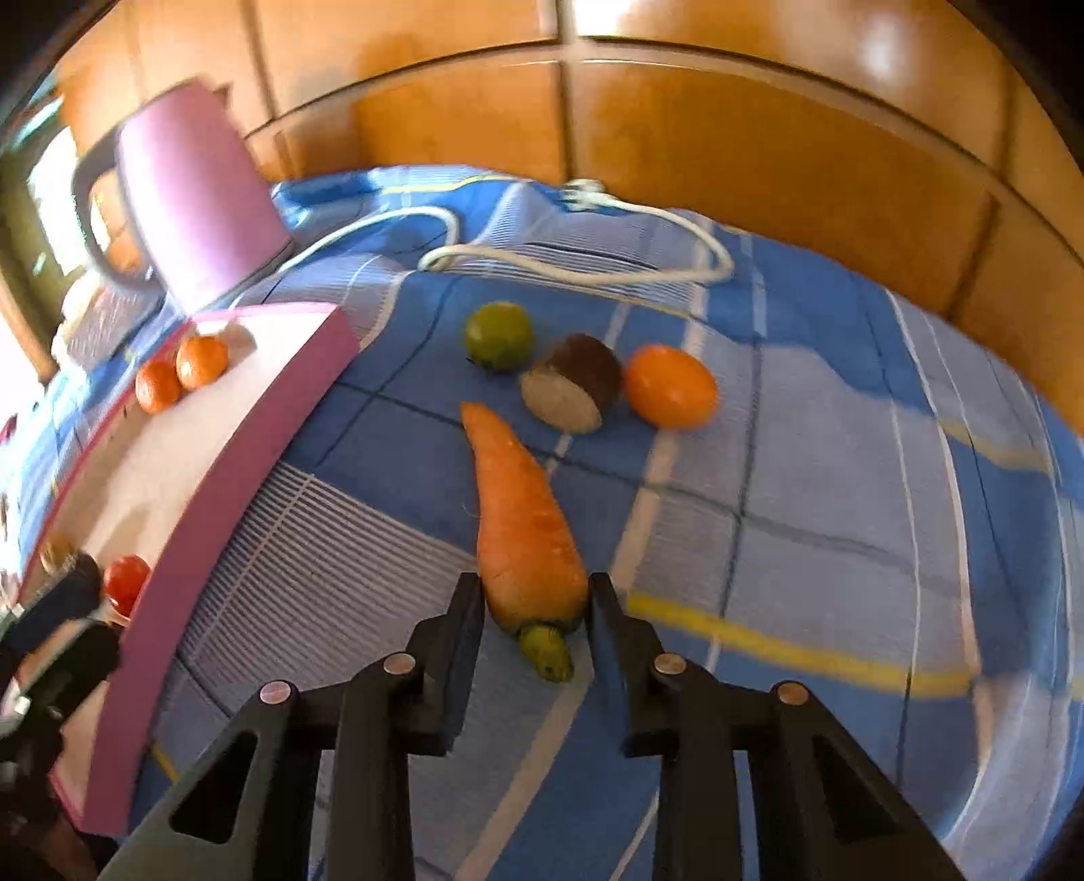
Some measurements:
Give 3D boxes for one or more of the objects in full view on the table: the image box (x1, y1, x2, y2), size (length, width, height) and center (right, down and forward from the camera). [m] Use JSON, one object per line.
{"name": "brown cut vegetable", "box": [520, 334, 622, 434], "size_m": [0.037, 0.029, 0.030], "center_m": [0.014, -0.021, 0.171]}

